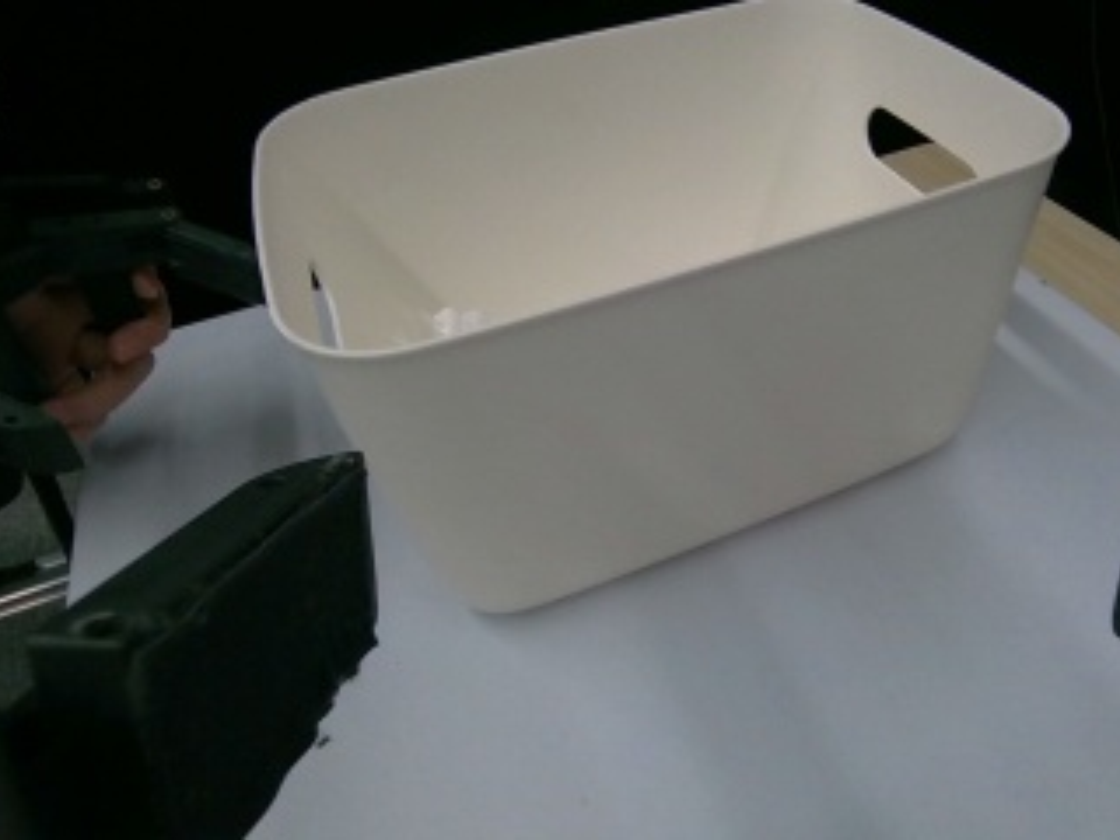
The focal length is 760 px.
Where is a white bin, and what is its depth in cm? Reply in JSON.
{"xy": [638, 316], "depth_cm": 20.9}
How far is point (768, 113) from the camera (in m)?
0.39
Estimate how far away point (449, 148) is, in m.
0.33
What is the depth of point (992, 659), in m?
0.27
